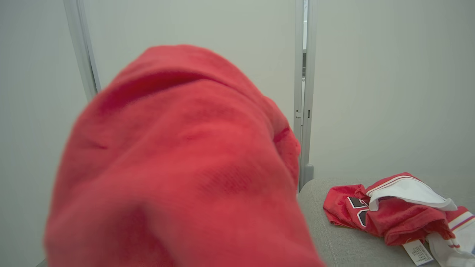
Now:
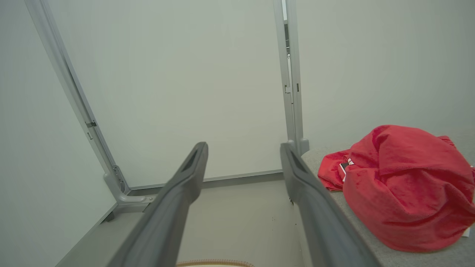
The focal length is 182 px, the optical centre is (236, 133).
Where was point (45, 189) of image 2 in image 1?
[47, 179]
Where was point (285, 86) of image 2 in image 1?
[296, 110]
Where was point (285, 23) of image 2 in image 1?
[304, 52]
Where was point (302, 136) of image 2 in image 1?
[308, 162]
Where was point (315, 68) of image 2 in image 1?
[328, 97]
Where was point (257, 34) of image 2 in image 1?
[276, 58]
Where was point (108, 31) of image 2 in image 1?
[135, 37]
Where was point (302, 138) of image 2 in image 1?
[308, 164]
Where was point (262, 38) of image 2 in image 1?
[280, 63]
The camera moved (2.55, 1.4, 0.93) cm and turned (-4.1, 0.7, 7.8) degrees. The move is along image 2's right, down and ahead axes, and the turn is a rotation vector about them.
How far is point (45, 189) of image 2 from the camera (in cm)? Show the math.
In image 1: (47, 179)
Lens distortion: too large to triangulate
Estimated depth ≈ 63.1 cm
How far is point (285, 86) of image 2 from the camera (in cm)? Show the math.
In image 1: (296, 110)
Lens distortion: small
Without the rotation = (296, 110) rotated by (4.1, -0.7, -7.8) degrees = (290, 89)
Parallax in x = 290 - 285 = 5 px, too small to triangulate
Estimated depth ≈ 79.3 cm
